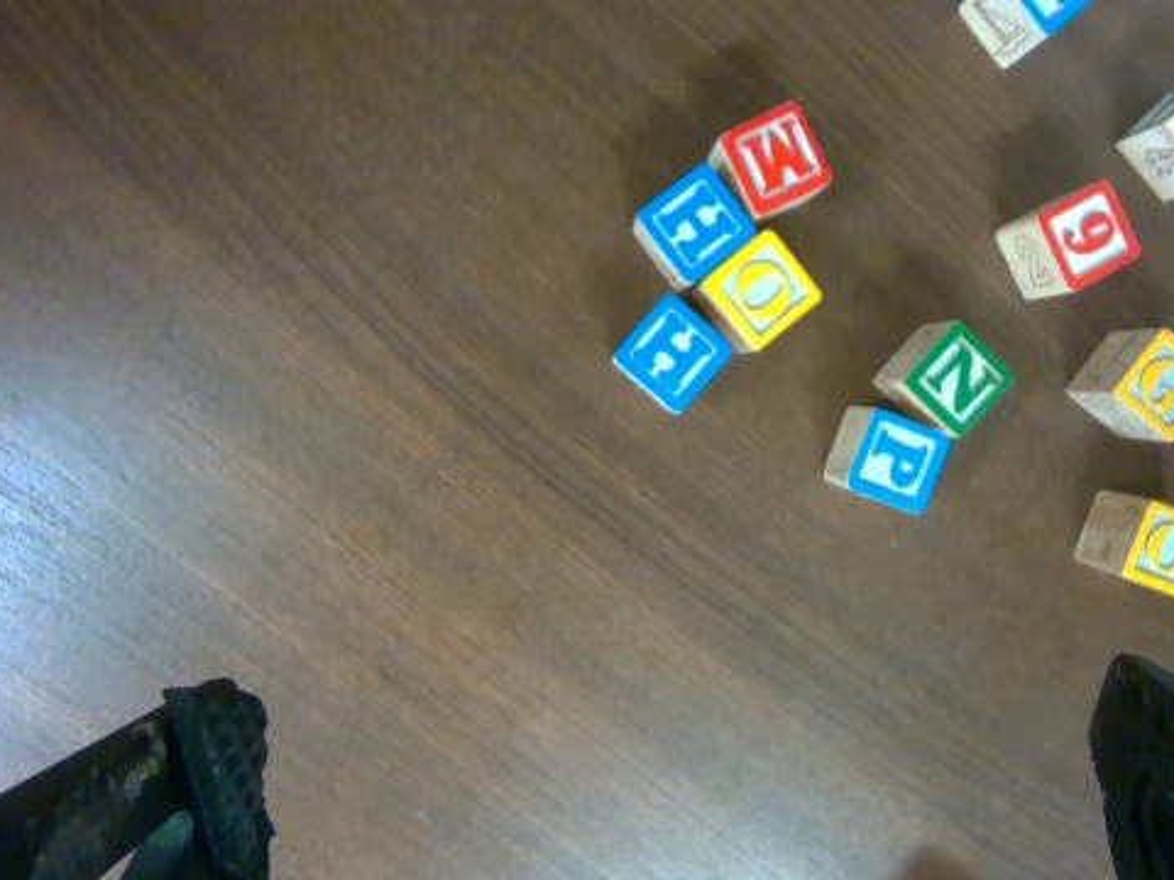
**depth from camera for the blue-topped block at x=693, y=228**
0.269 m

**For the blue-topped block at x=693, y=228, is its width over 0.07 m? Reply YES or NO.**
NO

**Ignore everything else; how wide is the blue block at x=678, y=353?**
0.029 m

